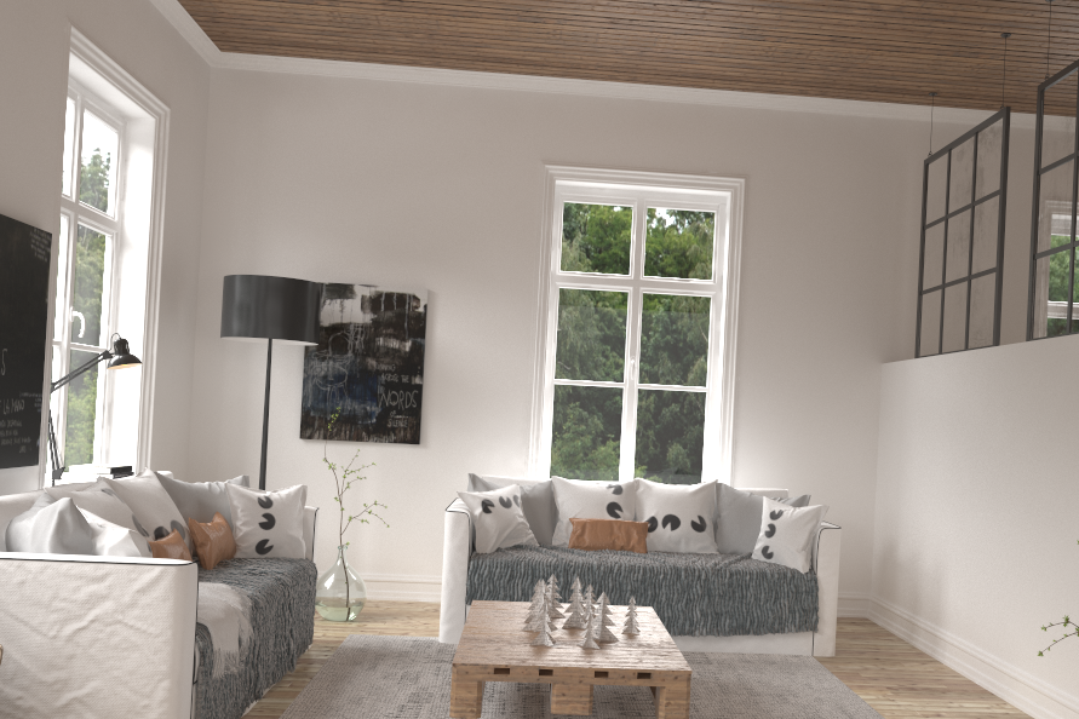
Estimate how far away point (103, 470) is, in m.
4.986
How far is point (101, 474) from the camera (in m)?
4.998
